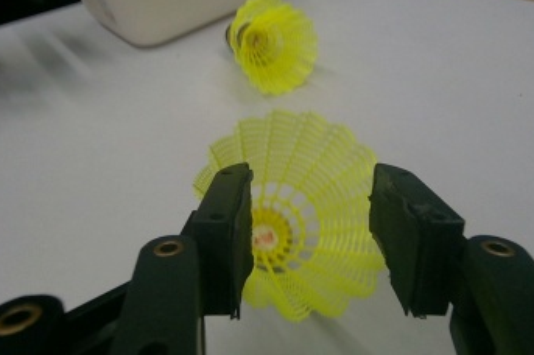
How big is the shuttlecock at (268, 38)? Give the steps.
Actual size ≈ 7.7 cm
Endpoints: (239, 9), (306, 76)
Size in pixels = sqrt((306 - 239)^2 + (76 - 9)^2) = 95 px
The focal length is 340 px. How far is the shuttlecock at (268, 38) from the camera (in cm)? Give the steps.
Distance from the camera = focal length * actual size / size in pixels = 340 * 7.7 / 95 = 27.6 cm
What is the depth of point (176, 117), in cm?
26.2
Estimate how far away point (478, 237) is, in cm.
7.0
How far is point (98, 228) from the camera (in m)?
0.192
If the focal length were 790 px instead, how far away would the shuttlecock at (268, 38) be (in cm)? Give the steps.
Distance from the camera = focal length * actual size / size in pixels = 790 * 7.7 / 95 = 64.0 cm
